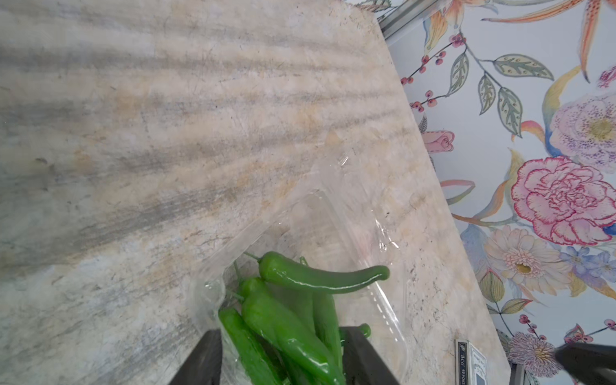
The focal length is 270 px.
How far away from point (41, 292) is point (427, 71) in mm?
673

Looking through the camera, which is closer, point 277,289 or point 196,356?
point 196,356

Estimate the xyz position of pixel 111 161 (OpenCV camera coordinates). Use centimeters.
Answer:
(-12.6, -1.8, 16.5)

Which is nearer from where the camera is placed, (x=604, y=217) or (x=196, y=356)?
(x=196, y=356)

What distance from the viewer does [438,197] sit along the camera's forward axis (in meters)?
0.541

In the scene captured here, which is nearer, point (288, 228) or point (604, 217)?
point (288, 228)

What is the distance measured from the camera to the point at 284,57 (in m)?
0.318

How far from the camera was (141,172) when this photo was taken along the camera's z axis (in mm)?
177

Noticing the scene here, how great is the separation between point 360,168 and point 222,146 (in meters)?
0.204

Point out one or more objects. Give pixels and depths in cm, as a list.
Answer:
- peppers (291, 325): 16.9 cm

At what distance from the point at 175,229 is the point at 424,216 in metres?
0.409

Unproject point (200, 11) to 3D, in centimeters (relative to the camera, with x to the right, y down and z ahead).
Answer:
(-10.1, -15.8, 24.5)

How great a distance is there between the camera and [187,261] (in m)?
0.185

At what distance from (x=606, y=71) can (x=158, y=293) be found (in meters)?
0.663

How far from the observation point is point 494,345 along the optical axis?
1.799 ft

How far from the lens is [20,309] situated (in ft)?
0.401

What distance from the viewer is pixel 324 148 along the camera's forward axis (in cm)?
32.9

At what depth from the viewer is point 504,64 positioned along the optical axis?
20.68 inches
